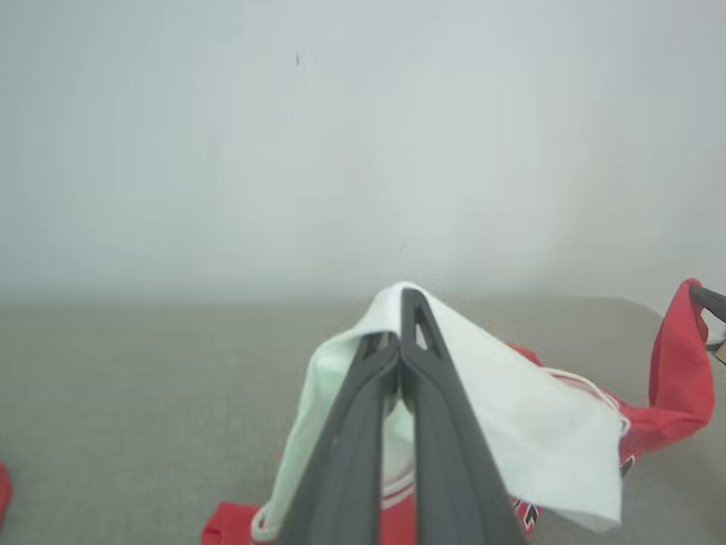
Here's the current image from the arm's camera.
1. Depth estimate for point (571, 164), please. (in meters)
Close to 0.630 meters.
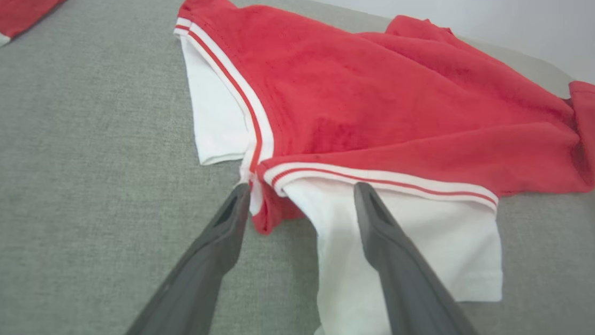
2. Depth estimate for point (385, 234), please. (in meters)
Close to 0.082 meters.
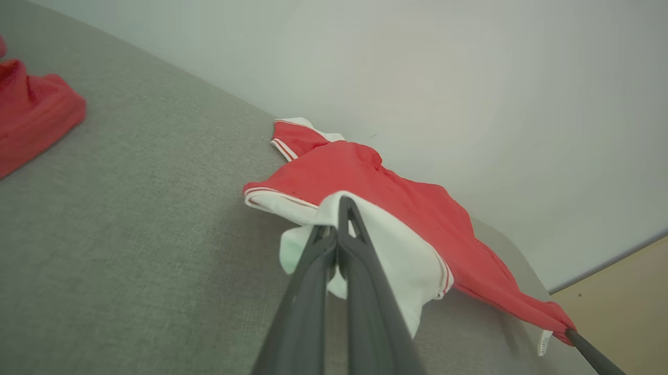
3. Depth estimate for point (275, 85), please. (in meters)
Close to 0.504 meters.
